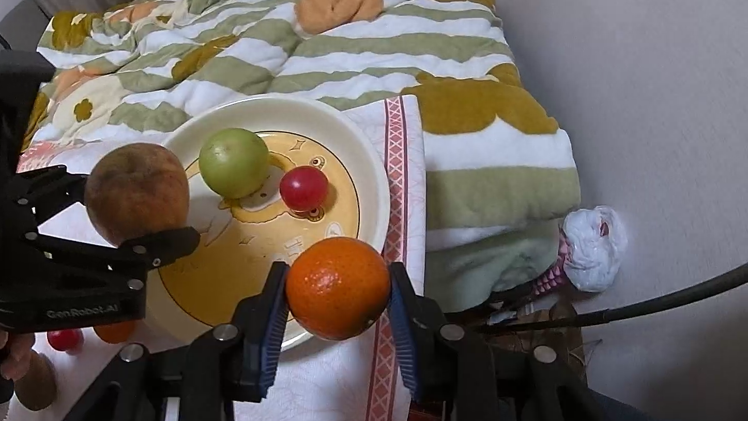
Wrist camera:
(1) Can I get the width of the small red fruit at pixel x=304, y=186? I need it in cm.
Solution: Around 3.2cm, I'd say.
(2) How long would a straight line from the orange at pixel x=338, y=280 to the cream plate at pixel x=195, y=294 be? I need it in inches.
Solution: My estimate is 5.8in.
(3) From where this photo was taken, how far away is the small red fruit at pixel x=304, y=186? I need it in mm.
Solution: The small red fruit at pixel x=304, y=186 sits about 206mm away.
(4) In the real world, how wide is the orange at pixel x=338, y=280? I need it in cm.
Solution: Looks like 3.5cm.
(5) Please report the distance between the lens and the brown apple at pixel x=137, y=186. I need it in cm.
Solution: 14.9cm from the camera.
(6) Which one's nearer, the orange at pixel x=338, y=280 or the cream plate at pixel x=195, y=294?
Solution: Closer: the orange
